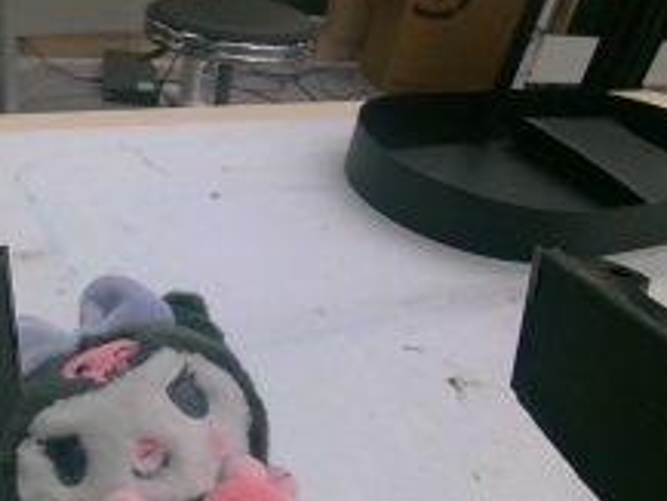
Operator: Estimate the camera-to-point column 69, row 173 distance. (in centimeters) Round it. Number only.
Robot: 33
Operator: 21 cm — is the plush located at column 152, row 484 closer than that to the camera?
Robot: Yes.
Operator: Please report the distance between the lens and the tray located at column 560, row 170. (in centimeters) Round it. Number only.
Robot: 47
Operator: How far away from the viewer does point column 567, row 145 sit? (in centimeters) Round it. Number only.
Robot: 47
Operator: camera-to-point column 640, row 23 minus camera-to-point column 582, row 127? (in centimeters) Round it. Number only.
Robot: 88
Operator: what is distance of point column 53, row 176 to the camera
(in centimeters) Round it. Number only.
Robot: 32
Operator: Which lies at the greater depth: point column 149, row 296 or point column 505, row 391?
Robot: point column 505, row 391
